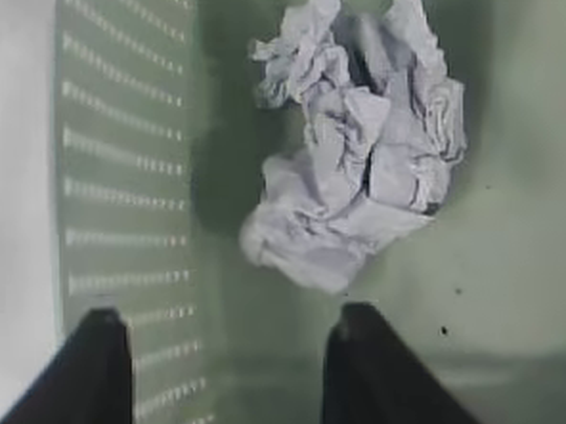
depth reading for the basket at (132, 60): 25.0 cm
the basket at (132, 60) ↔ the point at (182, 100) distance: 3.4 cm
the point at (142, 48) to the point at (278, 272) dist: 7.9 cm
